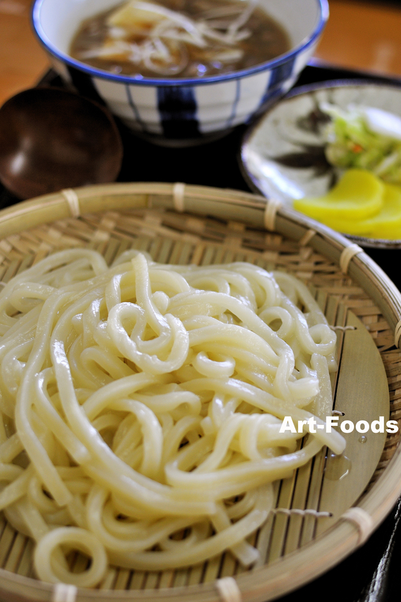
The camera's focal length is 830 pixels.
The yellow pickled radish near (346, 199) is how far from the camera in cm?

40.7

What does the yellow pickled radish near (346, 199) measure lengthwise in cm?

4.3

